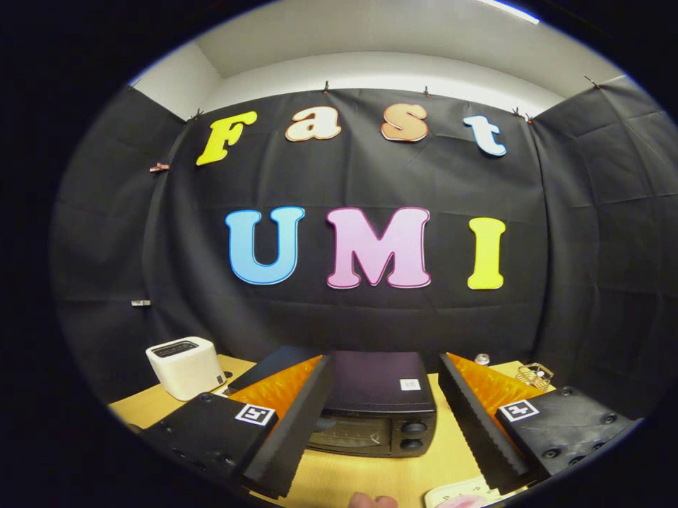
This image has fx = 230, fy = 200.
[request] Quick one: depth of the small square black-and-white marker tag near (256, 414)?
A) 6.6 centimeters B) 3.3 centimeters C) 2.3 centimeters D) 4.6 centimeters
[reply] A
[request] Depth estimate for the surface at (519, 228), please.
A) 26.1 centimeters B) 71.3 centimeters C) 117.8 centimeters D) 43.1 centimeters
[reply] B
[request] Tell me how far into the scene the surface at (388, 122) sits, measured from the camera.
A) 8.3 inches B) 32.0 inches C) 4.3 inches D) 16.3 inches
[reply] B
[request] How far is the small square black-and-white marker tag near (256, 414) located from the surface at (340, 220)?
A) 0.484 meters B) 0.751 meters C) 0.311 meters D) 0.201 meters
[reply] B
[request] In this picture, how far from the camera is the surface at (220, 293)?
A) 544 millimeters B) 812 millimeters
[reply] B
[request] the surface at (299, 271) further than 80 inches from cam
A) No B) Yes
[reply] A
